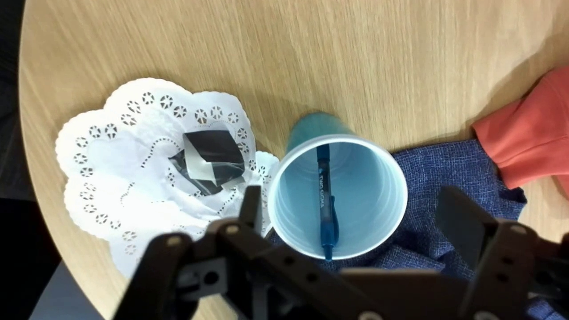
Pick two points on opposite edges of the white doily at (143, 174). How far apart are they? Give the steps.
Physical size ≈ 20.8 cm
Edge pixels: (64, 199), (254, 140)
Apparent size = √((254 - 64)² + (199 - 140)²) = 199 px
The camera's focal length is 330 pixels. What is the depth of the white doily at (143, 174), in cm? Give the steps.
Distance = focal length · physical size / apparent size = 330 · 20.8 / 199 = 34.5 cm
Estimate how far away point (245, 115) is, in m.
0.315
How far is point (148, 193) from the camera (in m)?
0.323
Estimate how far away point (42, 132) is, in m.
0.314
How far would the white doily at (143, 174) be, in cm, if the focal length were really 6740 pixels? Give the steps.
Distance = focal length · physical size / apparent size = 6740 · 20.8 / 199 = 704.5 cm
